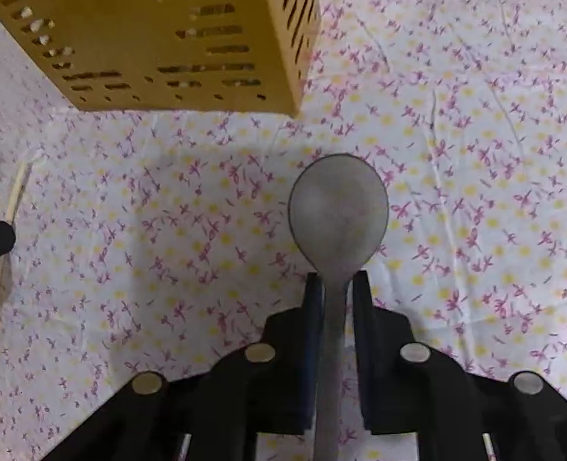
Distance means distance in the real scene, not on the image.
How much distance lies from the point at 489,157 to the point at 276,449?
6.03 inches

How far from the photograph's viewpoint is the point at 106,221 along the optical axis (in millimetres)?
175

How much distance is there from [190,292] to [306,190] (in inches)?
2.60

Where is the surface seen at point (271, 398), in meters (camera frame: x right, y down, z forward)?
(-0.004, 0.038, 0.077)

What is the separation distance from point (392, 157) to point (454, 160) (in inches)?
1.11

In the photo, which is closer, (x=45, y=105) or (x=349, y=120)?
(x=349, y=120)

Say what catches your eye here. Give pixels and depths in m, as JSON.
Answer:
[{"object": "grey spoon", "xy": [338, 208], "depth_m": 0.148}, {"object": "tablecloth", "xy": [543, 151], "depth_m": 0.137}]

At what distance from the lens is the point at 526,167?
5.41 inches

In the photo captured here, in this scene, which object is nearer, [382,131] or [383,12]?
[382,131]

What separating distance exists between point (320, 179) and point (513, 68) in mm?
121

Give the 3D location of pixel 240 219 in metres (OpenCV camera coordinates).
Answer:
(-0.019, -0.004, 0.160)

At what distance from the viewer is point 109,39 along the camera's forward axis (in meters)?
0.140

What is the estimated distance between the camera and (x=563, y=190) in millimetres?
130

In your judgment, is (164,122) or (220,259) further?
(164,122)

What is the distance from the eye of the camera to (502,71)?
15.3cm

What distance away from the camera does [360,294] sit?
0.366ft

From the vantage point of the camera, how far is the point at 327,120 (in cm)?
16.6

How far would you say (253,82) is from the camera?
0.512 ft
